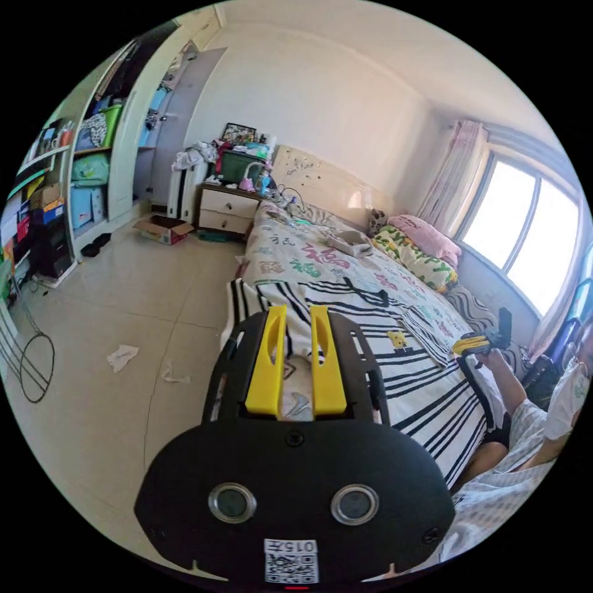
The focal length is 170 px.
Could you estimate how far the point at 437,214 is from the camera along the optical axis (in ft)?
5.124

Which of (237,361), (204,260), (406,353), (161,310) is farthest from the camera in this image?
(204,260)

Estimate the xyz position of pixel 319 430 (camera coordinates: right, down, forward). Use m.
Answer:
(0.007, 0.042, 0.047)

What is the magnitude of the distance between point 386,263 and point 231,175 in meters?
1.523

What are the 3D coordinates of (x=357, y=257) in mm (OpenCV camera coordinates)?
(307, -231, 860)

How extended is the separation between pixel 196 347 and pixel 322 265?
642mm

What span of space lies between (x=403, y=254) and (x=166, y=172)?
2.653 metres

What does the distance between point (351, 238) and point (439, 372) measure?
32.56 inches

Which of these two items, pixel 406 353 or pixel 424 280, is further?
pixel 424 280

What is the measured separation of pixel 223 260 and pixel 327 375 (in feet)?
4.502

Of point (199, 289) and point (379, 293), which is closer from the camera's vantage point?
point (379, 293)

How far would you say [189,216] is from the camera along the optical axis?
127.0 cm

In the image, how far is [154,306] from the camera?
716 millimetres

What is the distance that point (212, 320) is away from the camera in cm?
81.7

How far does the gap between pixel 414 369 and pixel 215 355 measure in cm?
73.1

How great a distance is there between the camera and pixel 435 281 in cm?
119.5

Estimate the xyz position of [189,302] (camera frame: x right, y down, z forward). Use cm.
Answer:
(-60.0, 0.9, 83.9)

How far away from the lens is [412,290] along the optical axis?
82.7cm

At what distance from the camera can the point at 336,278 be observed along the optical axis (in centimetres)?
55.6

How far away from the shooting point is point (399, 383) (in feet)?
0.912

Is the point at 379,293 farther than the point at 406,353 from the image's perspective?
Yes

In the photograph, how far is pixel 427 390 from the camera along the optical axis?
0.286 metres

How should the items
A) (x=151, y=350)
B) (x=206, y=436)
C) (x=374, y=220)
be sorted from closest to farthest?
(x=206, y=436) < (x=151, y=350) < (x=374, y=220)
